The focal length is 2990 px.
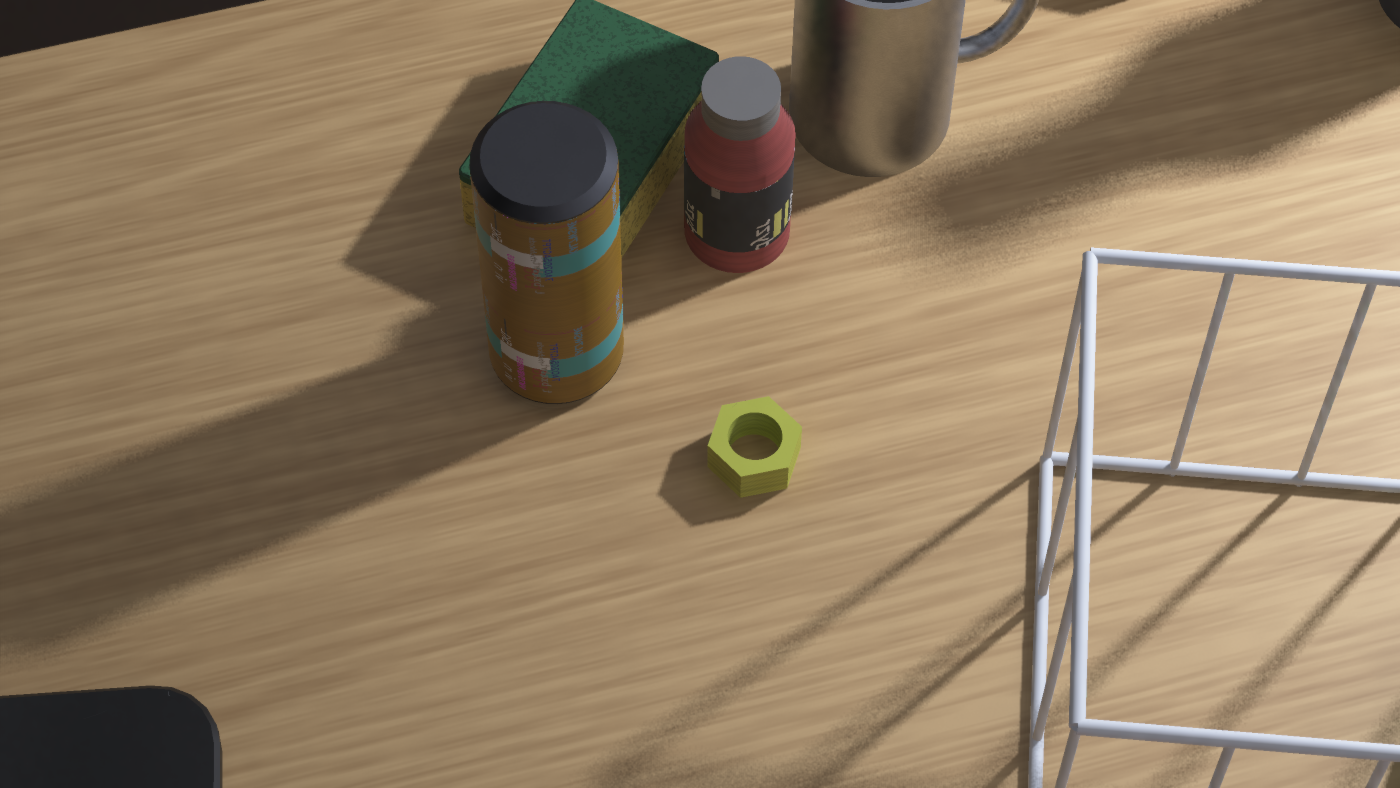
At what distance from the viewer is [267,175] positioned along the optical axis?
1.221 metres

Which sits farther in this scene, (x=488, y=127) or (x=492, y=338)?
(x=492, y=338)

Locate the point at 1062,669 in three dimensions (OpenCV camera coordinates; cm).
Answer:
(13.4, 10.2, 110.9)

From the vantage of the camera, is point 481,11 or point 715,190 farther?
point 481,11

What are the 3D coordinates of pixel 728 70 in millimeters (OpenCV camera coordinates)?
(11, -122, 1131)

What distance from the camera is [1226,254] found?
47.38 inches

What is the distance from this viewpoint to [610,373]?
1.163m

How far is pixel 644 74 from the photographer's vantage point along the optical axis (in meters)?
1.202

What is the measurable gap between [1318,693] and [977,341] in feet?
0.634

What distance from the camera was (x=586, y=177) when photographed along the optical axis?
3.471ft

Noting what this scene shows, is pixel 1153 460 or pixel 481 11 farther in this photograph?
pixel 481 11

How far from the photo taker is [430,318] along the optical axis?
1.186 metres

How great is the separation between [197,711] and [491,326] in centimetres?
18.2

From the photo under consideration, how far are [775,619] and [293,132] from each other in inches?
11.67

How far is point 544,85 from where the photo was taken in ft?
3.933

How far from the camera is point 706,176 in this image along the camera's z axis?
1147mm

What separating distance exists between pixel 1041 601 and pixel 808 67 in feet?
0.764
